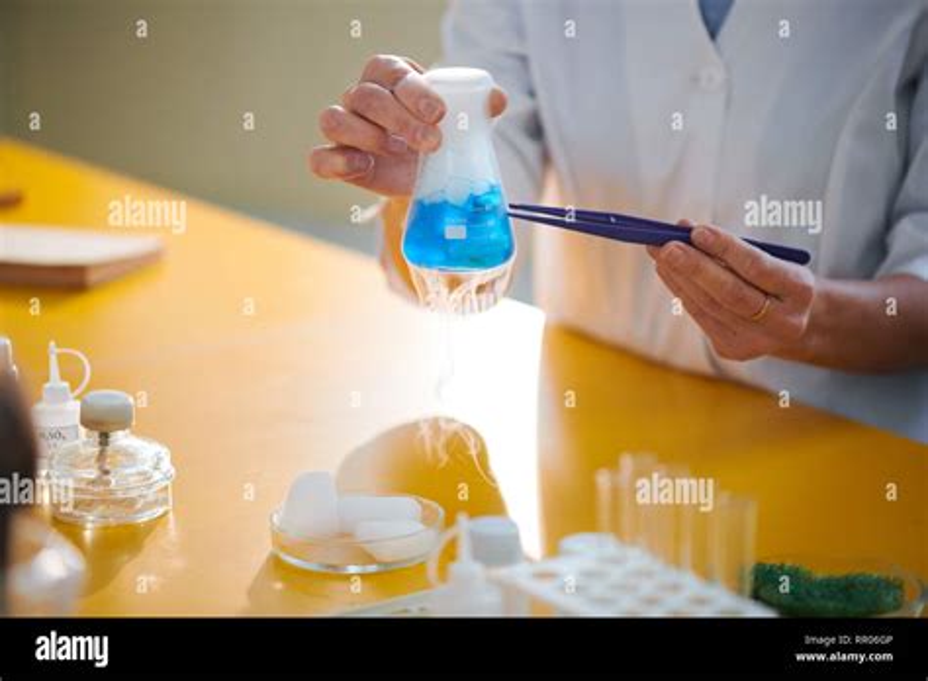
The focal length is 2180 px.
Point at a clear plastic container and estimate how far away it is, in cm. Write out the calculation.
Position in the image: (359, 548)
Endpoints: (275, 552), (437, 539)
Apparent size = √((437 - 275)² + (552 - 539)²) = 163 px
Physical size ≈ 8.4 cm
Depth = focal length × physical size / apparent size = 2180 × 8.4 / 163 = 112.3 cm
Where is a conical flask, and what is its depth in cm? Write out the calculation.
Position in the image: (461, 204)
Endpoints: (459, 310), (463, 69)
Apparent size = √((463 - 459)² + (310 - 69)²) = 241 px
Physical size ≈ 13.0 cm
Depth = focal length × physical size / apparent size = 2180 × 13.0 / 241 = 117.6 cm
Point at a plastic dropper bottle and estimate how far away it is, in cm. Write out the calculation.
Position in the image: (57, 408)
Endpoints: (42, 472), (67, 349)
Apparent size = √((67 - 42)² + (472 - 349)²) = 126 px
Physical size ≈ 7.0 cm
Depth = focal length × physical size / apparent size = 2180 × 7.0 / 126 = 121.1 cm
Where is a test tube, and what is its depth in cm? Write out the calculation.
Position in the image: (733, 543)
Endpoints: (733, 494), (735, 591)
Apparent size = √((735 - 733)² + (591 - 494)²) = 97 px
Physical size ≈ 5.1 cm
Depth = focal length × physical size / apparent size = 2180 × 5.1 / 97 = 114.6 cm
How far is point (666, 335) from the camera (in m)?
1.45
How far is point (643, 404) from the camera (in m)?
1.36
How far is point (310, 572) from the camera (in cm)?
112.0
